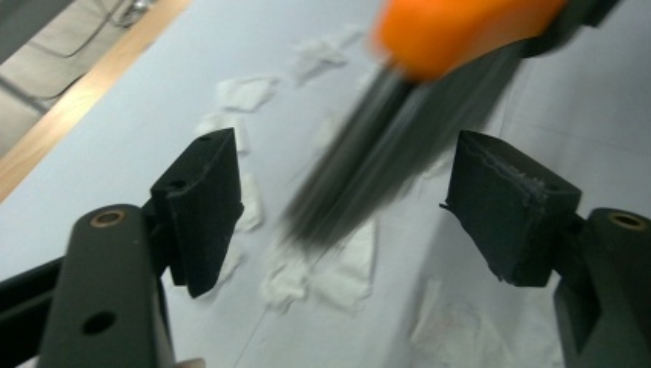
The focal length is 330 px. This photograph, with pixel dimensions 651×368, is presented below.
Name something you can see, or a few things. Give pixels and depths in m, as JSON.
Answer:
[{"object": "dark bristles", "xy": [384, 144], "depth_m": 0.110}]

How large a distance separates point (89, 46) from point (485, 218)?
190.6 cm

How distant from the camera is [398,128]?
0.354 ft

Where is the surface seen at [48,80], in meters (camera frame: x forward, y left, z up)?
(1.438, 1.207, 0.452)

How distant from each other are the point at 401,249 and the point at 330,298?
54 millimetres

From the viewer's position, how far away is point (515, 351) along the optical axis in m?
0.17

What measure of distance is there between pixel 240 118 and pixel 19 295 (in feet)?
0.80

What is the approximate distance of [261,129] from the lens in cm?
28.6

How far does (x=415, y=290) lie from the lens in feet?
0.66

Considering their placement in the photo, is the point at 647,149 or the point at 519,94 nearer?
the point at 647,149

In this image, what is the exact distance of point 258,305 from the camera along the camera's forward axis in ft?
0.72

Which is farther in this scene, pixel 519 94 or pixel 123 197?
pixel 123 197

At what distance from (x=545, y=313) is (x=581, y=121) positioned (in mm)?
133

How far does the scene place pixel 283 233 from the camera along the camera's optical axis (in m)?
0.24

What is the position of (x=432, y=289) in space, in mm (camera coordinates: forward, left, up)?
(197, -63, -62)

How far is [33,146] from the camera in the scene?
378mm

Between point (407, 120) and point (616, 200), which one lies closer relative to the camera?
point (407, 120)

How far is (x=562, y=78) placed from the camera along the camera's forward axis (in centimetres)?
24.3
